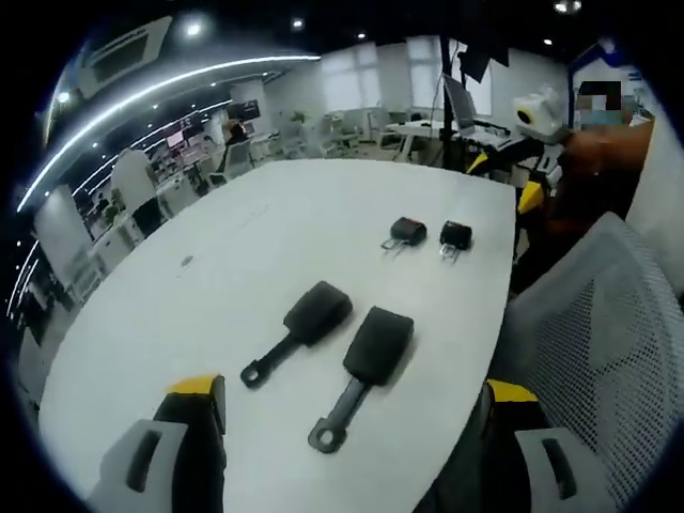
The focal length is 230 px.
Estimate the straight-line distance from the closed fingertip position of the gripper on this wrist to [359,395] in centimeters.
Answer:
9.8

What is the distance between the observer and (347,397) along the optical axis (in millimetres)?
190

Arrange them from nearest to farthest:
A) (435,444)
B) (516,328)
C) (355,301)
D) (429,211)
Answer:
(435,444), (516,328), (355,301), (429,211)

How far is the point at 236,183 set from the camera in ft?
2.485

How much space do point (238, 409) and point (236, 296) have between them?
0.569 feet

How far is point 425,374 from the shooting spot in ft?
0.659

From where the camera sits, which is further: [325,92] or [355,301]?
[325,92]

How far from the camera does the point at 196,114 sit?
276.3 cm

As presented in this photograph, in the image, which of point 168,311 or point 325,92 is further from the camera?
point 325,92

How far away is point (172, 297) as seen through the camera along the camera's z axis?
0.327m

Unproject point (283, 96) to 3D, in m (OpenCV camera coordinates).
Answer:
(-1.395, -3.592, 3.522)

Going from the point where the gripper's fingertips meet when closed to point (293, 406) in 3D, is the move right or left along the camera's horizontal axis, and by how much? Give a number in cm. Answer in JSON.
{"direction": "left", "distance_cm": 6.1}

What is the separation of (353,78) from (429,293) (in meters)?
4.619

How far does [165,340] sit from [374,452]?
0.331 m

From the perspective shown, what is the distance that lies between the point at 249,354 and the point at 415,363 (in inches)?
7.40

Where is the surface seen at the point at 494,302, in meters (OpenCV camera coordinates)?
(0.182, 0.041, 0.248)

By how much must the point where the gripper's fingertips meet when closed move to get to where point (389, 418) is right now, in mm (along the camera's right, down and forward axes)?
(31, 76, 59)

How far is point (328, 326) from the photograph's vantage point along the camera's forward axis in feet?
0.825

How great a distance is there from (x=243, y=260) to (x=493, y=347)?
1.316ft

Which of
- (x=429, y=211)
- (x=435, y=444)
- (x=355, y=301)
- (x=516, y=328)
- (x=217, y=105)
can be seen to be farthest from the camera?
(x=217, y=105)

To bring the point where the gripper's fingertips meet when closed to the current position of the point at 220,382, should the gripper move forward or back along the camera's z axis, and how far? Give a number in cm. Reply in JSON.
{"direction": "back", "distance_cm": 2.6}

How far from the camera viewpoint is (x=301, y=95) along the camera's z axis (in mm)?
3472

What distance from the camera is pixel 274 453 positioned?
0.151 meters

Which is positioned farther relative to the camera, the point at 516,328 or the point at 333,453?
the point at 516,328

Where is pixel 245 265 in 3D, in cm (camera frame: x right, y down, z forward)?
(-18.2, -0.9, 36.1)

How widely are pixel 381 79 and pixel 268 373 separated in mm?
4620

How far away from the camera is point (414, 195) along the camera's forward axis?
0.471 meters
